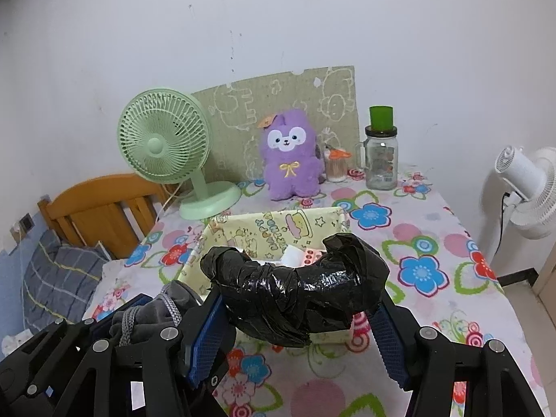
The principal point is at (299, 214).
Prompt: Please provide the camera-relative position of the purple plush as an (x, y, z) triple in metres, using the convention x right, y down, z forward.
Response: (-0.024, -0.174, 0.557)

